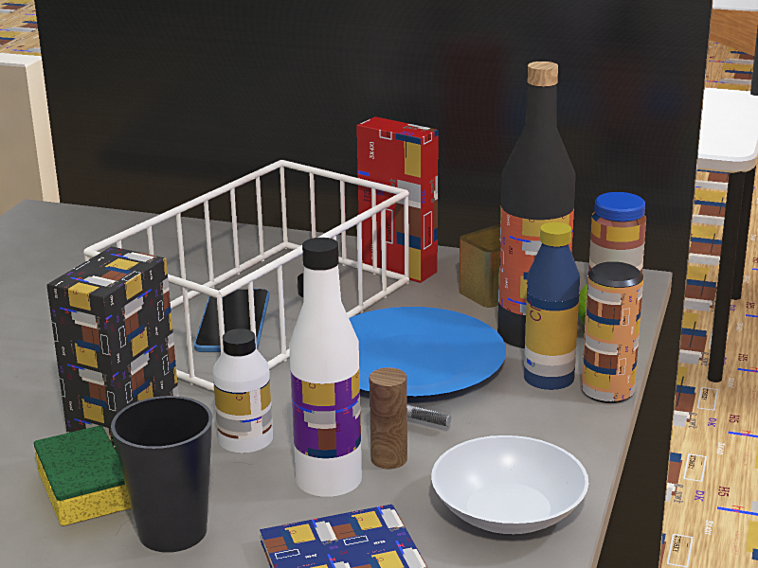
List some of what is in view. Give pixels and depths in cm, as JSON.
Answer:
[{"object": "can", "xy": [611, 331], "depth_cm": 126.9}, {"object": "box", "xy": [112, 336], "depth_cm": 118.4}]

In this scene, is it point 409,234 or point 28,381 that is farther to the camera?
point 409,234

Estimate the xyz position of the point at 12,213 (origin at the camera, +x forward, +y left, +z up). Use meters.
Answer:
(1.782, 0.494, 0.095)

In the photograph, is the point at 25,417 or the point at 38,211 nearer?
the point at 25,417

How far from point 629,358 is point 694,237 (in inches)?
77.70

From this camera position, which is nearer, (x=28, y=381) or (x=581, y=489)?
(x=581, y=489)

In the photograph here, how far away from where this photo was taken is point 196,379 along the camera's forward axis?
53.00 inches

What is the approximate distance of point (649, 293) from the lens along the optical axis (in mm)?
1530

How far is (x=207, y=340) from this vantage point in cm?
142.3

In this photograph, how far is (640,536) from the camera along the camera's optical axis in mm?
1875

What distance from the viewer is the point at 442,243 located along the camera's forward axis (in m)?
1.778

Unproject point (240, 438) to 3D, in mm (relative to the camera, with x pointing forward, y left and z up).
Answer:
(1229, 129, -144)

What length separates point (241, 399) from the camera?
121.1cm

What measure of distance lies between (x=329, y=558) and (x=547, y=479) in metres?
0.219

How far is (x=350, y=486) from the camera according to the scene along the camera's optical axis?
1173 mm

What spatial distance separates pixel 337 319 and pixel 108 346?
0.725ft

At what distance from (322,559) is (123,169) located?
0.959m

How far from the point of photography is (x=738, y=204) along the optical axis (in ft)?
7.841
